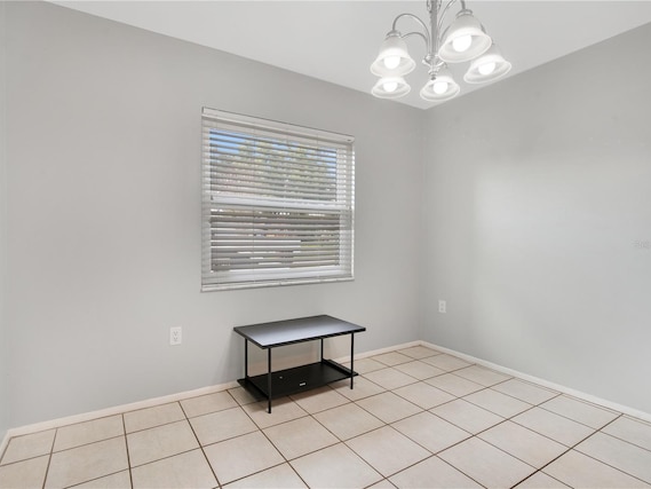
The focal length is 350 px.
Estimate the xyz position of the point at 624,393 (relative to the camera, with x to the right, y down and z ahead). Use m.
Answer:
(1.95, 0.97, 2.41)

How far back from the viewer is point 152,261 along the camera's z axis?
2.27 meters

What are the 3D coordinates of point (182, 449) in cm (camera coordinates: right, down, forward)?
(-76, 109, 185)

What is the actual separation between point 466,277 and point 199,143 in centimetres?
258

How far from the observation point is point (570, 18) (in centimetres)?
226

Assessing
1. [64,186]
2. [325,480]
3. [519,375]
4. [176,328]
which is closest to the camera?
[325,480]

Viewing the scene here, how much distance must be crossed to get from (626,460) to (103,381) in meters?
2.93

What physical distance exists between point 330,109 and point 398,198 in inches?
43.2

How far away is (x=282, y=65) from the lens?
9.04 ft

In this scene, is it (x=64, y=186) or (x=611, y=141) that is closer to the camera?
(x=64, y=186)

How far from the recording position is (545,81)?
2787 mm

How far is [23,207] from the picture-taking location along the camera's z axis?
1890 mm

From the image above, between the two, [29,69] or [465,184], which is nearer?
[29,69]

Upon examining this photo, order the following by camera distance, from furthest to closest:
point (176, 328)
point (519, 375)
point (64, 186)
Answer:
point (519, 375), point (176, 328), point (64, 186)

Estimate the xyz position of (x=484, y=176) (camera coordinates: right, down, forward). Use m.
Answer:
(1.40, -0.60, 3.21)

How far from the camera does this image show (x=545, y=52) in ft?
8.63

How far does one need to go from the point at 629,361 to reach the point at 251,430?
2448mm

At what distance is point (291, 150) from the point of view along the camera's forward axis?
2.86m

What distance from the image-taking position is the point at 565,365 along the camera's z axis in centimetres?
268

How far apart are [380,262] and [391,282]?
0.26 m

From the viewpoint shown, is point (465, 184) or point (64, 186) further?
point (465, 184)

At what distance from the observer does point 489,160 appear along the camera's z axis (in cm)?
317

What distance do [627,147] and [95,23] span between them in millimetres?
3435
